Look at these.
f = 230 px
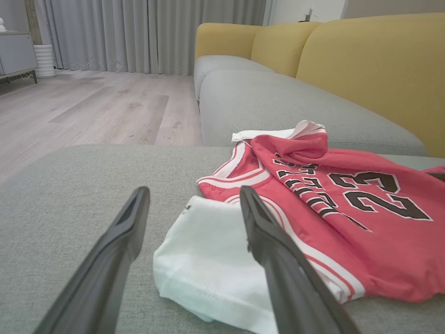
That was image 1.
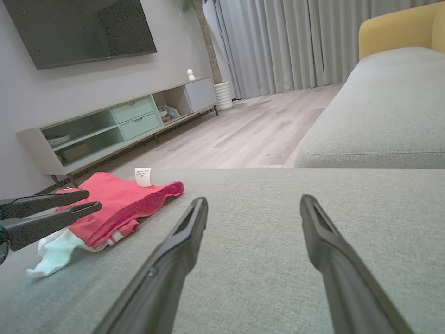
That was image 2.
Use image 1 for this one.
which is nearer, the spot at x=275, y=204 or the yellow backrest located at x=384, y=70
The spot at x=275, y=204
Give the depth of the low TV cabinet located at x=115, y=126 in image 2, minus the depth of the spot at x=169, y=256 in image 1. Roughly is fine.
195 centimetres
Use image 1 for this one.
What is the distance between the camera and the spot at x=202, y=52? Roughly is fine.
257 centimetres
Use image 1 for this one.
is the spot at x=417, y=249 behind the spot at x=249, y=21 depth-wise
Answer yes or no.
No
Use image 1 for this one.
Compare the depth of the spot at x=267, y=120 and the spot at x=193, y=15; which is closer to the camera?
The spot at x=267, y=120
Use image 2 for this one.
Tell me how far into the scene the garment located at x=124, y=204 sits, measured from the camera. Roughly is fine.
33 centimetres
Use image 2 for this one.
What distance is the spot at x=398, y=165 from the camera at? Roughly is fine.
39 centimetres
